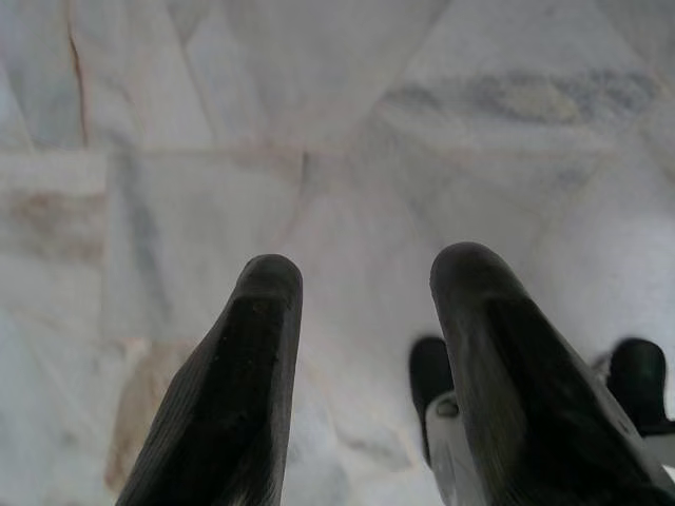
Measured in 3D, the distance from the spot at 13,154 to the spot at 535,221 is 35 inches.
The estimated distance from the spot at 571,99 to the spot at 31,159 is 35 inches.
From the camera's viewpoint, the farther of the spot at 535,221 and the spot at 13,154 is the spot at 13,154.
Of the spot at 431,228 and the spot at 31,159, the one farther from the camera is the spot at 31,159.
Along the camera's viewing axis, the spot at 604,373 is 23 inches out.
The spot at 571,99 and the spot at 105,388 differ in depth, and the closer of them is the spot at 571,99.
